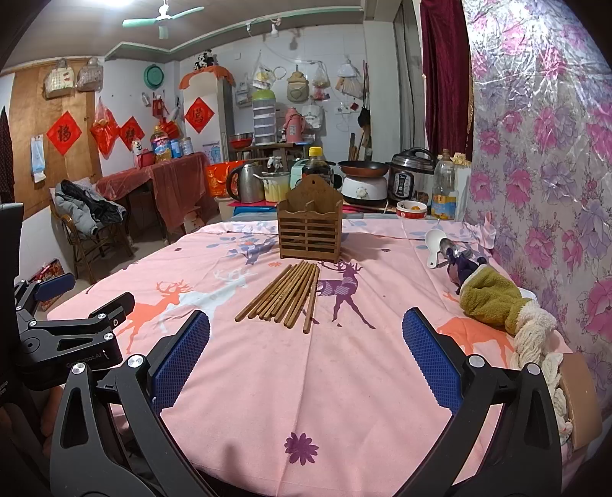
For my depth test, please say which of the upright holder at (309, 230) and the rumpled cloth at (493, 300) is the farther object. upright holder
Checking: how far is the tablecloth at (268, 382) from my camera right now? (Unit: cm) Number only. 23.7
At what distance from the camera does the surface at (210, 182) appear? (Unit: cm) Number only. 217.4
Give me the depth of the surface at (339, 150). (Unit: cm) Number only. 247.8
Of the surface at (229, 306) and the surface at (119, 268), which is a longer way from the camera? surface at (119, 268)
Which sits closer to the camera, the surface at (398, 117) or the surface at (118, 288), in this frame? surface at (118, 288)
